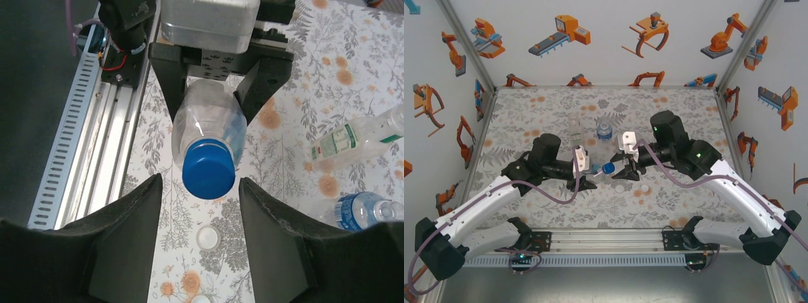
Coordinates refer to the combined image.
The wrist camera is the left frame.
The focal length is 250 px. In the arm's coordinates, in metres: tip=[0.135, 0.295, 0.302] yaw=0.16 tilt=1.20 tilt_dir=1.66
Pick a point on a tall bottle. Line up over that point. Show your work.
Tall bottle: pixel (378, 131)
Where the gripper would land: (200, 182)
Gap right in the picture ≈ 0.265 m
Gap up in the picture ≈ 0.103 m
Picture right, in the arm's axes = (cos(yaw), sin(yaw)) = (cos(0.16), sin(0.16)) = (0.987, 0.159)
Picture up, in the arm's axes = (-sin(yaw), cos(yaw)) = (-0.159, 0.987)
Move = gap right · picture right + gap up · picture up = 0.265 · (0.987, 0.159) + 0.103 · (-0.159, 0.987) = (0.245, 0.144) m
New position = tip + move = (0.135, 0.295) + (0.245, 0.144) = (0.380, 0.439) m
Distance to move = √(0.245² + 0.144²) = 0.284 m
Lined up before the move (within 0.02 m)? 0.284 ≥ 0.02, so no
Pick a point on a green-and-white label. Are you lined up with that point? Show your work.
Green-and-white label: pixel (337, 145)
Where the gripper would land: (200, 182)
Gap right in the picture ≈ 0.256 m
Gap up in the picture ≈ 0.108 m
Picture right, in the arm's axes = (cos(yaw), sin(yaw)) = (cos(0.16), sin(0.16)) = (0.987, 0.159)
Picture up, in the arm's axes = (-sin(yaw), cos(yaw)) = (-0.159, 0.987)
Move = gap right · picture right + gap up · picture up = 0.256 · (0.987, 0.159) + 0.108 · (-0.159, 0.987) = (0.236, 0.147) m
New position = tip + move = (0.135, 0.295) + (0.236, 0.147) = (0.371, 0.442) m
Distance to move = √(0.236² + 0.147²) = 0.278 m
Lined up (within 0.02 m)? 0.278 ≥ 0.02, so no
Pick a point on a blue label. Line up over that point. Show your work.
Blue label: pixel (350, 212)
Where the gripper would land: (200, 182)
Gap right in the picture ≈ 0.242 m
Gap up in the picture ≈ -0.002 m
Picture right, in the arm's axes = (cos(yaw), sin(yaw)) = (cos(0.16), sin(0.16)) = (0.987, 0.159)
Picture up, in the arm's axes = (-sin(yaw), cos(yaw)) = (-0.159, 0.987)
Move = gap right · picture right + gap up · picture up = 0.242 · (0.987, 0.159) + (-0.002) · (-0.159, 0.987) = (0.239, 0.037) m
New position = tip + move = (0.135, 0.295) + (0.239, 0.037) = (0.374, 0.332) m
Distance to move = √(0.239² + 0.037²) = 0.242 m
Lined up before the move (within 0.02 m)? 0.242 ≥ 0.02, so no
